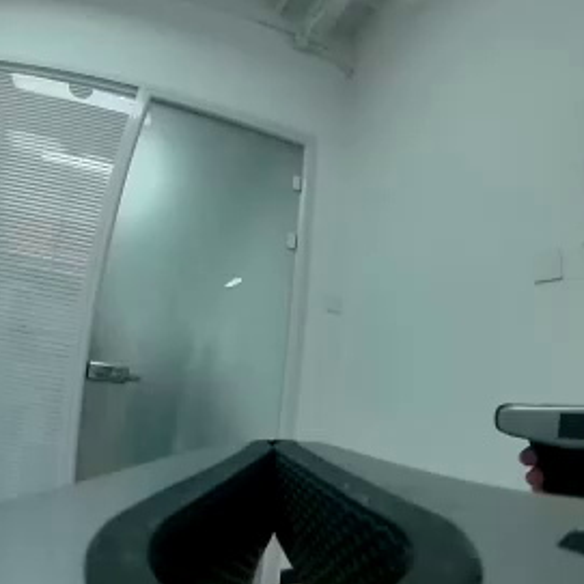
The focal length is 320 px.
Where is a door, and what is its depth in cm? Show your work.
Location: (195, 300)
Edges: (98, 287), (291, 310)
Size in pixels = sqrt((291 - 98)^2 + (310 - 287)^2) = 194 px
Physical size: about 84.3 cm
Depth = focal length * physical size / size in pixels = 320 * 84.3 / 194 = 139.1 cm
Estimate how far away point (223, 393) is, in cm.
134.1
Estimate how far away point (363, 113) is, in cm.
165.8
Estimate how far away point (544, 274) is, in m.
0.74
